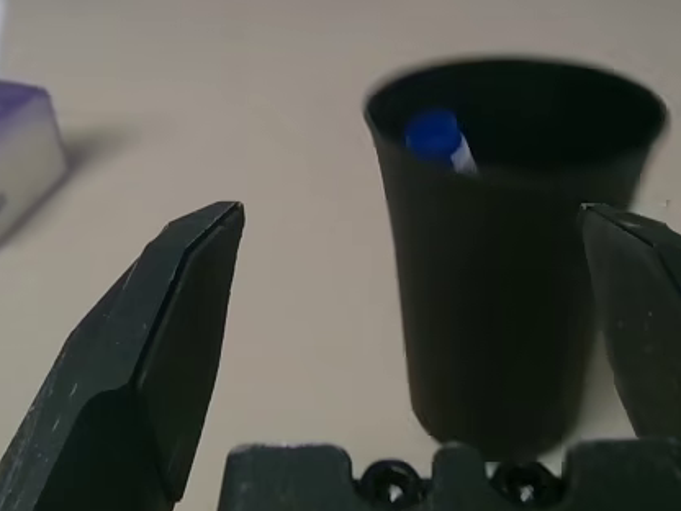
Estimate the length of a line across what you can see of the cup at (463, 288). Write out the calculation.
Actual size ≈ 13.4 cm
Opposite edges: (422, 426), (532, 59)
Size in pixels = sqrt((532 - 422)^2 + (426 - 59)^2) = 383 px
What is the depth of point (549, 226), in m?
0.16
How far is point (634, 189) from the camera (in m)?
0.17
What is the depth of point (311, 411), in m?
0.24
